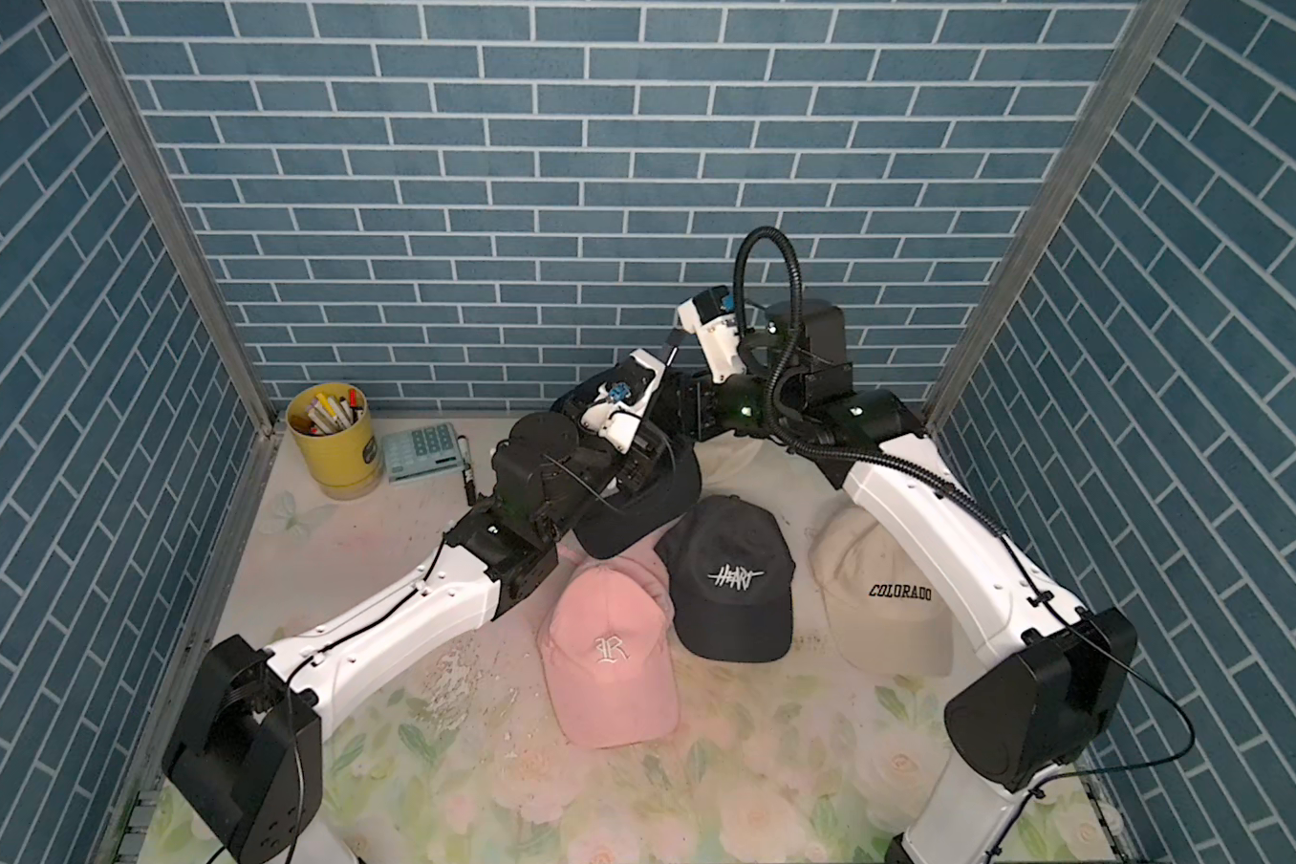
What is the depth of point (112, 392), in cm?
85.8
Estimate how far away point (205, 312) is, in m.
1.068
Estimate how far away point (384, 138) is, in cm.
89.8
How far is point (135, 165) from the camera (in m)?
0.895
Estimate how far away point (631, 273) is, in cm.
104.9
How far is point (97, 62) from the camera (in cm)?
80.4
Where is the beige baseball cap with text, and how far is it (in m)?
(874, 603), 0.954 m
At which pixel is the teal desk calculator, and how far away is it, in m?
(411, 454), 1.149 m
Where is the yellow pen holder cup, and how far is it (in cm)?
(335, 439), 101.0 cm
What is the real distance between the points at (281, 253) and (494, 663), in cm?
66.2
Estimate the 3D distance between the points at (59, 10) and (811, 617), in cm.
115.9
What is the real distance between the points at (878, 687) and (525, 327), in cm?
73.4
